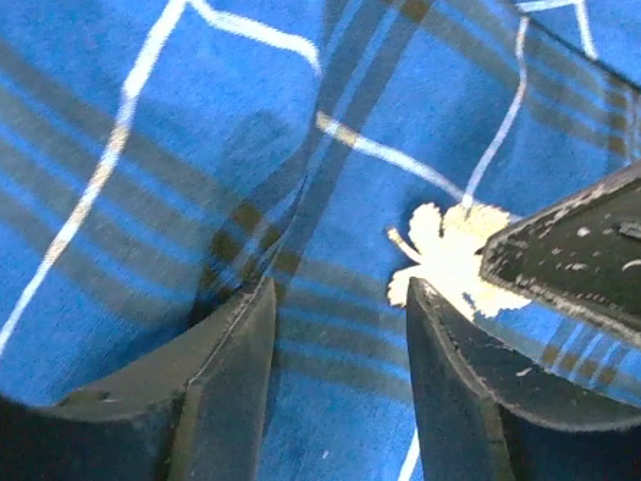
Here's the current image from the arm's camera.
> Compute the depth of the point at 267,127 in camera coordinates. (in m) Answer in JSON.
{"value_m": 0.119}
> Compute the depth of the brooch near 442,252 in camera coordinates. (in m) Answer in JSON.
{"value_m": 0.167}
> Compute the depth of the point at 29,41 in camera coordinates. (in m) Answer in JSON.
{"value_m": 0.116}
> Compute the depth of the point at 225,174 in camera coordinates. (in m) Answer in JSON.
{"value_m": 0.123}
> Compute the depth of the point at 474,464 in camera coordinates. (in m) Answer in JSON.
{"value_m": 0.068}
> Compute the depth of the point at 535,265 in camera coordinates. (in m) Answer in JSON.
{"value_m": 0.136}
